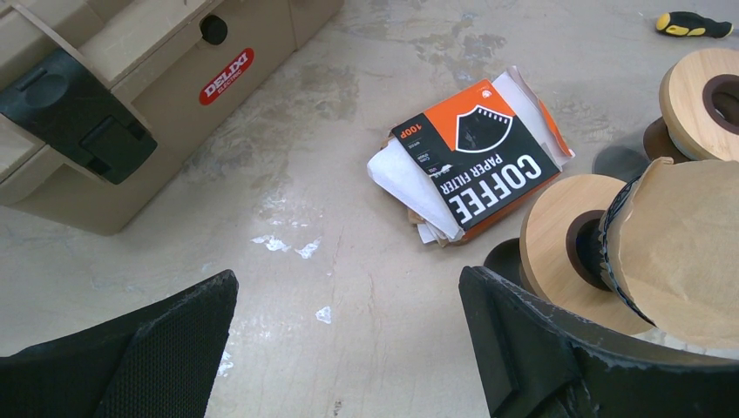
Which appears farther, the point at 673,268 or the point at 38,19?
the point at 38,19

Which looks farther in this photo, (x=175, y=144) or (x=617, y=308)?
(x=175, y=144)

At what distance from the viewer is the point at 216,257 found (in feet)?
1.280

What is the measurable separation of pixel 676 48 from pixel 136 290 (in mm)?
746

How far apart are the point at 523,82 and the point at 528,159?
0.323ft

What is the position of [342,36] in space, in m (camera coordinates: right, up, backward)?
(-0.043, 0.230, -0.487)

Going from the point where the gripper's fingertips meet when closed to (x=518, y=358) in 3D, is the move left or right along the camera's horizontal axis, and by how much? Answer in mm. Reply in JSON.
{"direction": "right", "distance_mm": 45}

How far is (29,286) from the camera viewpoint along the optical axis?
1.212ft

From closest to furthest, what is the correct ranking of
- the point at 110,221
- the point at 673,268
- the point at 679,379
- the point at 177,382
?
the point at 679,379
the point at 177,382
the point at 673,268
the point at 110,221

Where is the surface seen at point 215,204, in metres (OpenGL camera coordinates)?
(-0.174, 0.009, -0.407)

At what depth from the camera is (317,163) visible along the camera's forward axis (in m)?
0.430

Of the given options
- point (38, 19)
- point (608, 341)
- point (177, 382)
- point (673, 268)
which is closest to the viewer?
point (608, 341)

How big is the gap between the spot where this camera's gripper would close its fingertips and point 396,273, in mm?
255

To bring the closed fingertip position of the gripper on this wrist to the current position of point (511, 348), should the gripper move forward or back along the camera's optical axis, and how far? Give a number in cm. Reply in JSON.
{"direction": "back", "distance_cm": 4.7}

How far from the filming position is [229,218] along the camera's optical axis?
0.404m

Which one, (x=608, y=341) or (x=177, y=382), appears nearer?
(x=608, y=341)

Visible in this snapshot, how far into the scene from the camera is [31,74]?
0.221 metres

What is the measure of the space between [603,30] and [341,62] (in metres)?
0.373

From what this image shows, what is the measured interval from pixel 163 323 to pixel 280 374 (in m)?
0.302

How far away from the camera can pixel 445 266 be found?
404 mm

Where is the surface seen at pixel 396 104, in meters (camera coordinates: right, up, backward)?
(0.025, 0.133, -0.461)

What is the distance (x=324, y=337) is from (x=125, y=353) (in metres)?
0.312

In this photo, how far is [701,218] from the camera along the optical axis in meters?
0.189

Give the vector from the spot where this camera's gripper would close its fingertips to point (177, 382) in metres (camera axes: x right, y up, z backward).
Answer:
(-0.044, -0.021, 0.050)

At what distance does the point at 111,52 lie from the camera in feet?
0.811

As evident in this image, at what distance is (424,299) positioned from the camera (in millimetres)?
392

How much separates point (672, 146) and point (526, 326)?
36.5 centimetres
